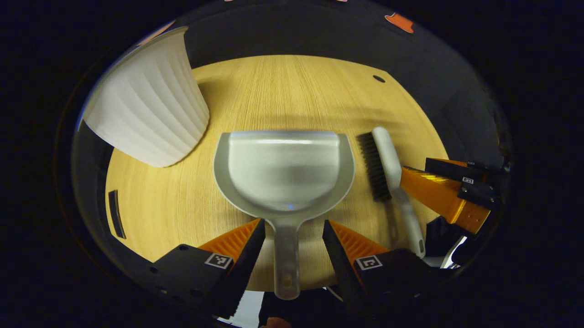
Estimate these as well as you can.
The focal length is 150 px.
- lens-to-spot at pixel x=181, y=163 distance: 19 cm
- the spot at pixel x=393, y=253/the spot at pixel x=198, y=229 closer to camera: the spot at pixel x=393, y=253
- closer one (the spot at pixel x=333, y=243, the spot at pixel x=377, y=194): the spot at pixel x=333, y=243
